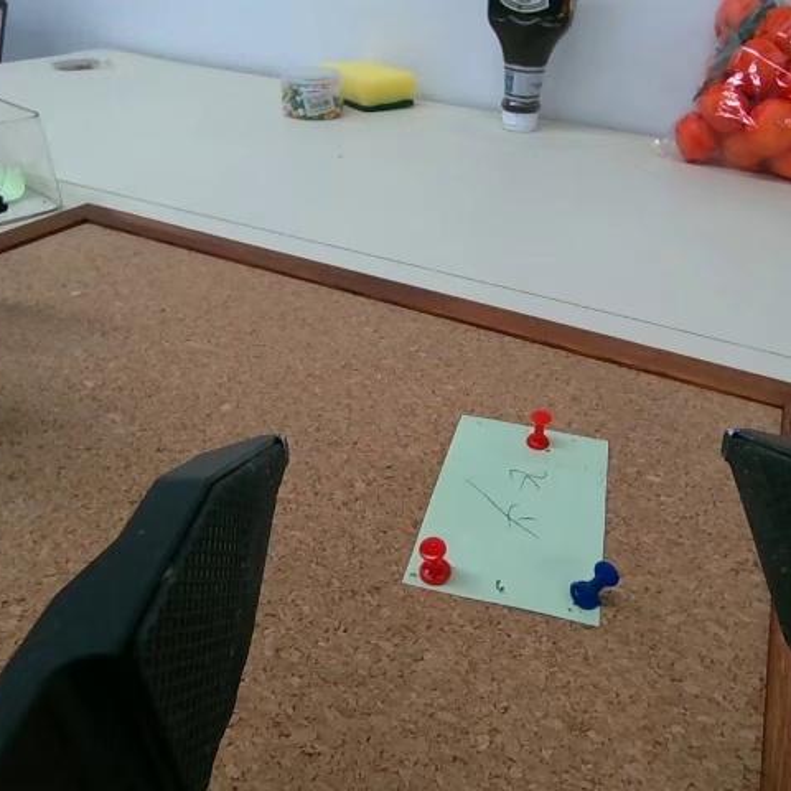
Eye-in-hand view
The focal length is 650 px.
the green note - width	0.051 m
